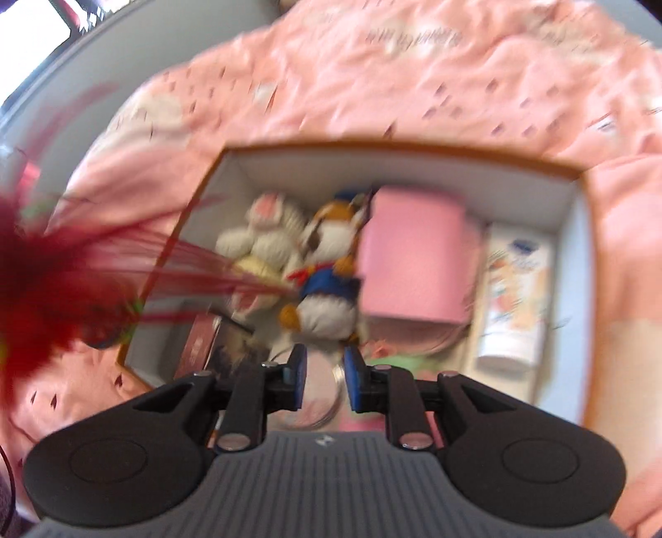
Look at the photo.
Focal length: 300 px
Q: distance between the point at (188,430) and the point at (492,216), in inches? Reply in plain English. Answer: roughly 10.0 inches
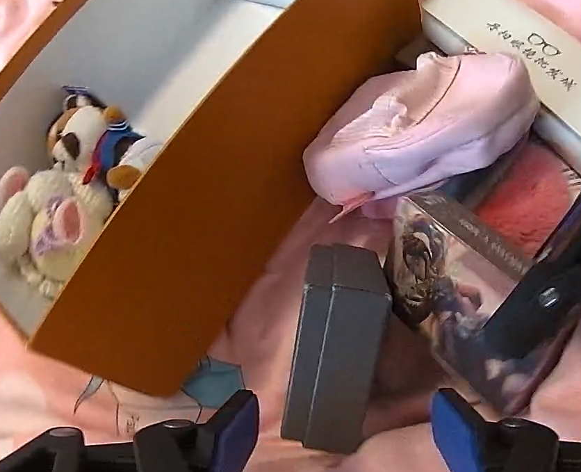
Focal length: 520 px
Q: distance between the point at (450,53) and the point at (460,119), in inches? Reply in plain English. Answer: roughly 3.8 inches
